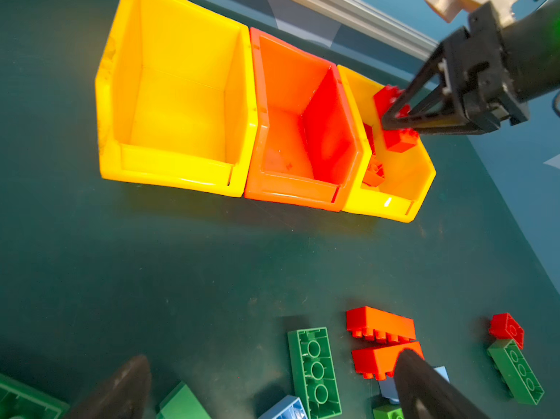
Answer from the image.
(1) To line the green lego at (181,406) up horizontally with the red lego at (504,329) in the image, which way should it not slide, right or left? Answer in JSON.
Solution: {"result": "left"}
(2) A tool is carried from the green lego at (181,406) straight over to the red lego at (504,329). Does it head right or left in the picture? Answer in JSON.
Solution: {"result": "right"}
